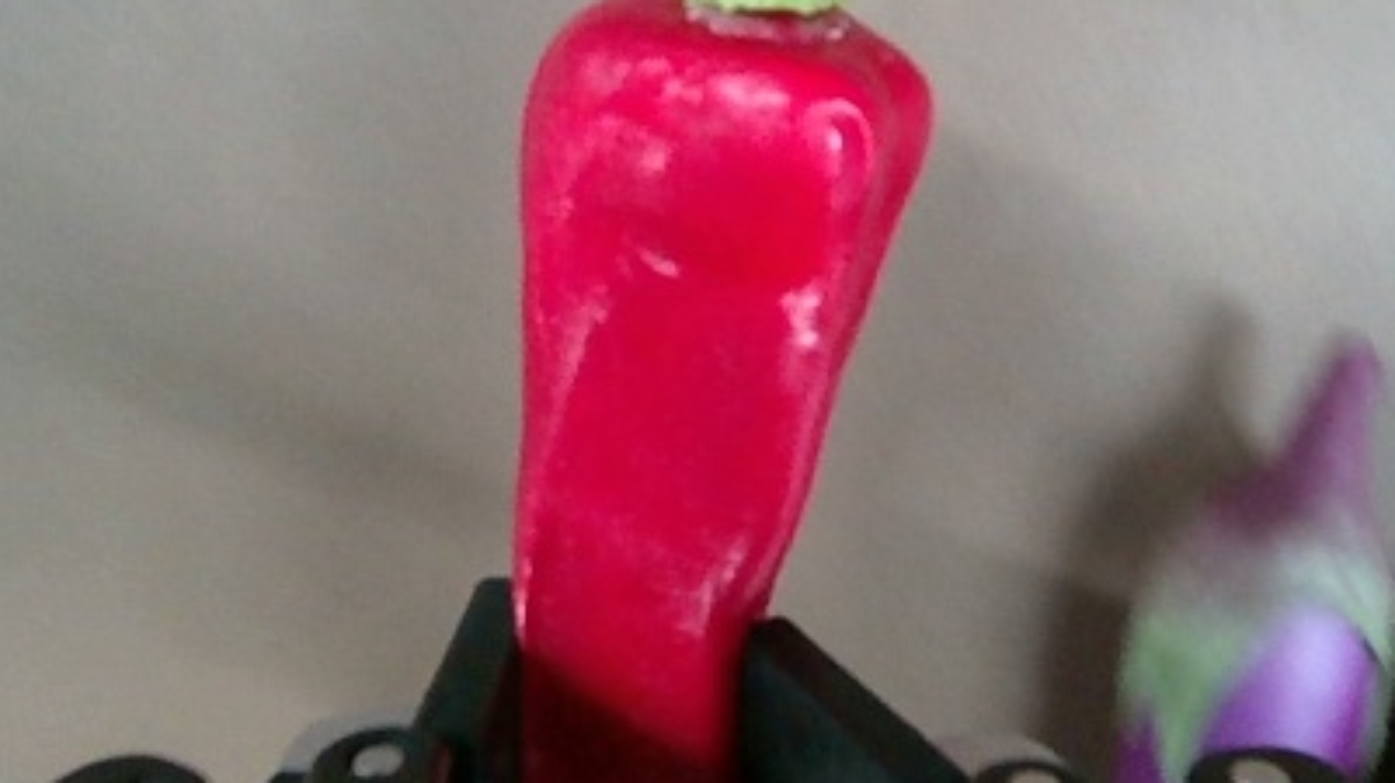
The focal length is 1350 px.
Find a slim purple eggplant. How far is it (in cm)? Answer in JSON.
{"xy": [1264, 617], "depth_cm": 18.9}
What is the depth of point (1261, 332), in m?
0.23
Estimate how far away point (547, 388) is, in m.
0.13
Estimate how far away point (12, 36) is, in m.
0.23
